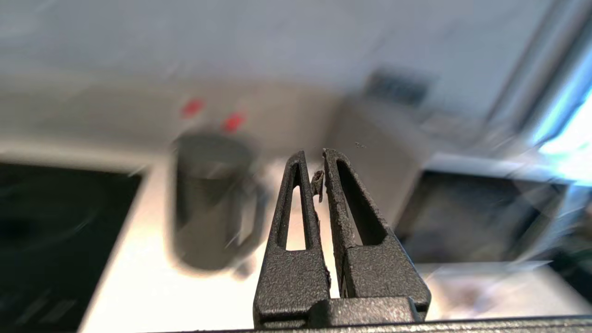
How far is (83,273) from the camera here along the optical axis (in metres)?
0.435

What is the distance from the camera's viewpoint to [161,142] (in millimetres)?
755

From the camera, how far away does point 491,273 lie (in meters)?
0.690

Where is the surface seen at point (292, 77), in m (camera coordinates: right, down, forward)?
(-0.012, -0.219, 0.724)

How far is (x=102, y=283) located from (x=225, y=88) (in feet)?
1.549

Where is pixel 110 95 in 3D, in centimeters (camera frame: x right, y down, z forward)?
(-43.3, -16.7, 68.7)

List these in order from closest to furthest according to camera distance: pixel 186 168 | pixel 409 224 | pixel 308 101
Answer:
1. pixel 186 168
2. pixel 409 224
3. pixel 308 101

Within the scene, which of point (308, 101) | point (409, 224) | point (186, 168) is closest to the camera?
point (186, 168)

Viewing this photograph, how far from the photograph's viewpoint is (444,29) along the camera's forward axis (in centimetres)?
71.4

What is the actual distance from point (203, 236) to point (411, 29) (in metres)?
0.648

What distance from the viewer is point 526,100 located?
86.3 cm

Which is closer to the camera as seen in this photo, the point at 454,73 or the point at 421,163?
the point at 421,163

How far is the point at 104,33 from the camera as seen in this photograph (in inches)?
24.38

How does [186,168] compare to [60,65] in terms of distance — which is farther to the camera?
[60,65]

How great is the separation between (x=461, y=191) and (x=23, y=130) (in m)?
0.941

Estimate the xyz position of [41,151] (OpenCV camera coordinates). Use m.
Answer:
(-0.550, -0.034, 0.635)

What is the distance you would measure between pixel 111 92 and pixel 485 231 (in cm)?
88.0

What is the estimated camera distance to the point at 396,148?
0.531 metres

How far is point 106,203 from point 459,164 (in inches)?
25.38

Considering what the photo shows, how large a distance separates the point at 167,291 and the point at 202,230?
0.379 feet

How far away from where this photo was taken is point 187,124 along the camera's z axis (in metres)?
0.750

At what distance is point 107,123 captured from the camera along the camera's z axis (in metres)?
0.721

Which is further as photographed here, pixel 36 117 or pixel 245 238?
pixel 36 117
